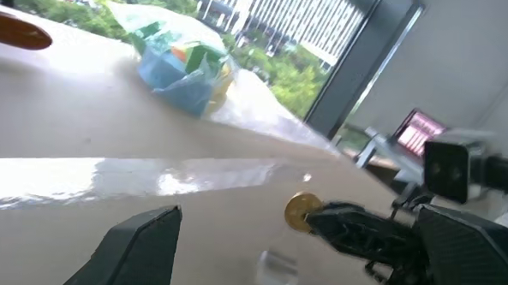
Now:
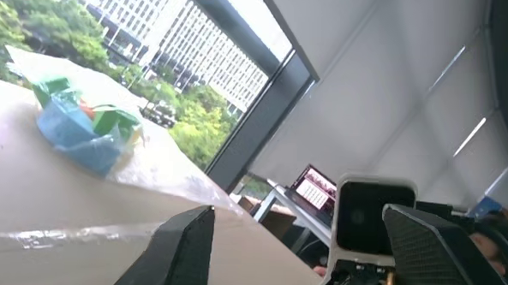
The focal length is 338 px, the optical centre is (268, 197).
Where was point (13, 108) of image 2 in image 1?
[116, 59]
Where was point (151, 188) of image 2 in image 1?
[244, 128]
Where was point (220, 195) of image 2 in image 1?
[316, 136]
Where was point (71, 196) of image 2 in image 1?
[169, 131]
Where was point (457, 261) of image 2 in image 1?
on the gripper
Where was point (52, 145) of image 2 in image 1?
[151, 88]
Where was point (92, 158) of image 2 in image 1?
[187, 99]
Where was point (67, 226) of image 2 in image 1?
[165, 155]
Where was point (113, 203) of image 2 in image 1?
[208, 139]
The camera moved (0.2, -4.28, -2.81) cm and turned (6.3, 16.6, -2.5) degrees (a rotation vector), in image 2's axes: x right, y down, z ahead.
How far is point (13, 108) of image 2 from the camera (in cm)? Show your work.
In image 1: (116, 59)
Lens distortion: too large to triangulate
Depth ≈ 45.4 cm
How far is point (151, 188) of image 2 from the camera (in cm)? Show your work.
In image 1: (244, 128)
Lens distortion: small
Without the rotation = (244, 128) rotated by (-6.3, -16.6, 2.5) degrees = (144, 160)
Parallax in y = 160 - 188 = -28 px
Pixels from centre = 160 - 197 = -37 px
Depth = (focal length · move down - pixels from centre · move ahead) / parallax = (338 · (-4.28) - (-37) · (-2.81)) / (-28) = (-1446.64 - 103.97) / (-28) = -1550.61 / (-28) = 55.4 cm
